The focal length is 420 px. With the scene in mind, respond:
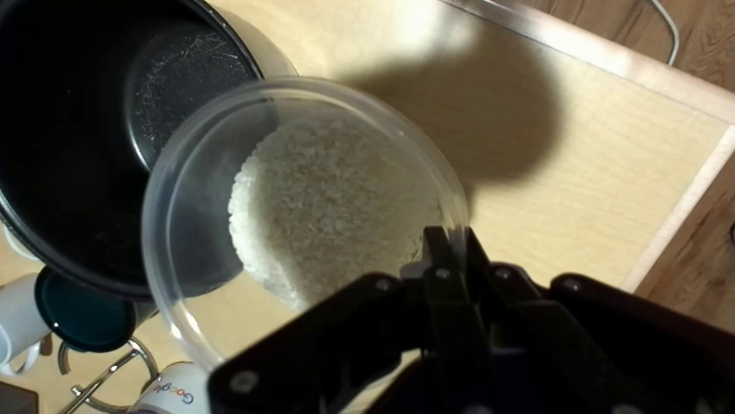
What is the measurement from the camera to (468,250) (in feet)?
0.49

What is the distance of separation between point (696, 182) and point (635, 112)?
9.5 centimetres

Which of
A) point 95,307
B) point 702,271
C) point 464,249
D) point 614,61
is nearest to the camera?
point 464,249

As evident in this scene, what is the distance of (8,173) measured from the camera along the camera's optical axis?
318 millimetres

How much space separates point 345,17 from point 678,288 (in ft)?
4.38

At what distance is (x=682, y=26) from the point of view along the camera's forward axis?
1.03 meters

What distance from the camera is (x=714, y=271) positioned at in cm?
121.9

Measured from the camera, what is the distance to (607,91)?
0.38m

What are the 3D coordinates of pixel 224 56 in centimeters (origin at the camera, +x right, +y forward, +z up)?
(-14.0, 40.6, 14.5)

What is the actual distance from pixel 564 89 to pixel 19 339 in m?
0.63

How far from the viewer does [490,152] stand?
0.41 m

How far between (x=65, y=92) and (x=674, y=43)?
1247mm

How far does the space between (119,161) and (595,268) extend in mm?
498

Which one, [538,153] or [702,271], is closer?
[538,153]

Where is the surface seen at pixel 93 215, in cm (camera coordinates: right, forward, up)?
(-24.7, 37.6, -0.7)

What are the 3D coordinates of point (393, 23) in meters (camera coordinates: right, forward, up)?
(0.021, 0.383, 0.167)

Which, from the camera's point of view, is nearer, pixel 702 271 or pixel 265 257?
pixel 265 257

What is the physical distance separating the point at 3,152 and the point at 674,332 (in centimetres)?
41.3

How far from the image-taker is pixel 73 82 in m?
0.37

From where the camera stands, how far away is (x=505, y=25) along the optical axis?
374 mm

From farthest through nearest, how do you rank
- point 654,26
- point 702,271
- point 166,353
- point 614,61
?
point 702,271 → point 654,26 → point 166,353 → point 614,61

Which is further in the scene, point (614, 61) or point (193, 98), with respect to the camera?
point (193, 98)

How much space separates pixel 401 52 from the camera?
39.0cm
